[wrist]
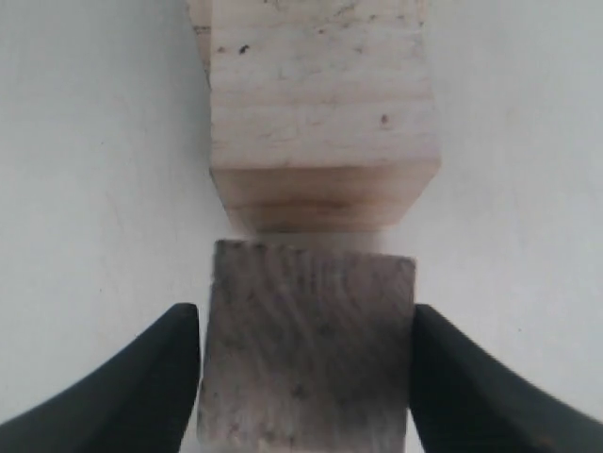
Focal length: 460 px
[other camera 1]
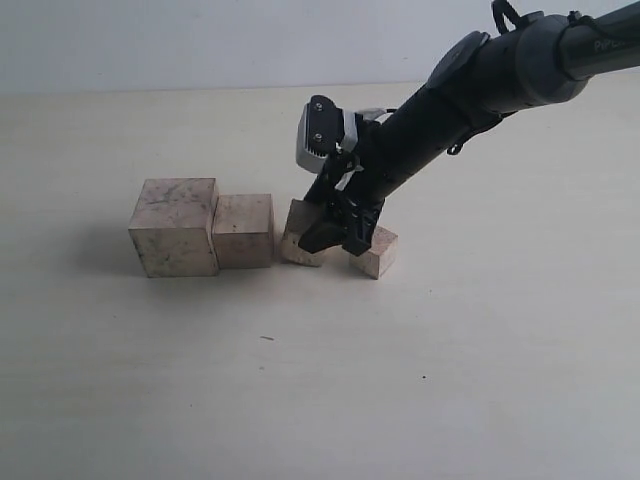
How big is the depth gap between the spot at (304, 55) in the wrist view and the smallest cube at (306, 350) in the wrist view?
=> 2.5 centimetres
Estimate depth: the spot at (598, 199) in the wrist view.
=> 18.3 centimetres
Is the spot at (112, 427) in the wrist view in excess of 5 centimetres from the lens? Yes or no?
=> Yes
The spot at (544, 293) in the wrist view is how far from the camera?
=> 17.1 centimetres
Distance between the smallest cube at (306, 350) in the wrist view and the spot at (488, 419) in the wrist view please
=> 4.1 centimetres
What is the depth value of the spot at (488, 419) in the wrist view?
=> 7.3 centimetres
